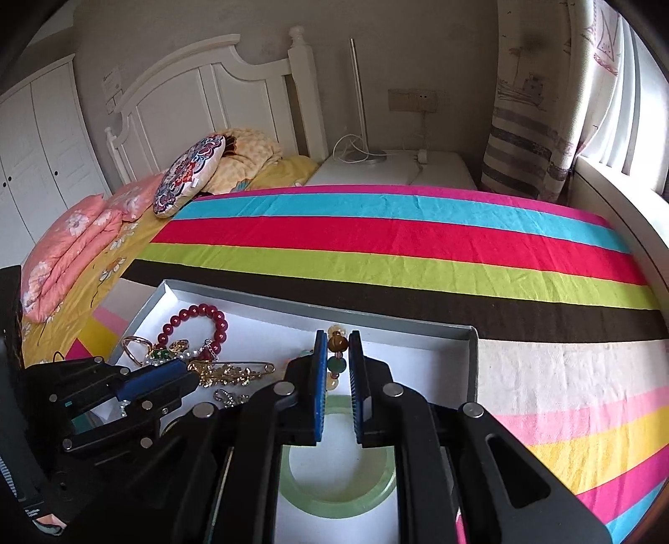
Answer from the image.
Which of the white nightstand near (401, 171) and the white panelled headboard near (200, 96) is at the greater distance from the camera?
white panelled headboard
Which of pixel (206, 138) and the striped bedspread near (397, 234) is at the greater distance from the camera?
pixel (206, 138)
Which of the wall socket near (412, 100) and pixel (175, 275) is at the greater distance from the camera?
wall socket near (412, 100)
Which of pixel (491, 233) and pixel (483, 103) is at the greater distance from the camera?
pixel (483, 103)
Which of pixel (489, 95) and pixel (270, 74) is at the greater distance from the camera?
pixel (270, 74)
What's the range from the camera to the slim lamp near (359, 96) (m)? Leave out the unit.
0.743
